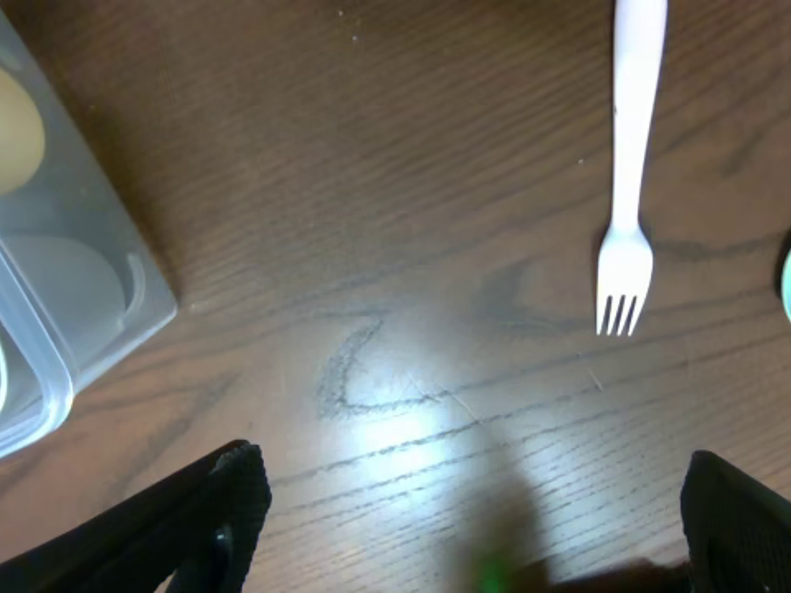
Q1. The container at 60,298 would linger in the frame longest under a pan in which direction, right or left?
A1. Left

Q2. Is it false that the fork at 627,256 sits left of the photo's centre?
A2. Yes

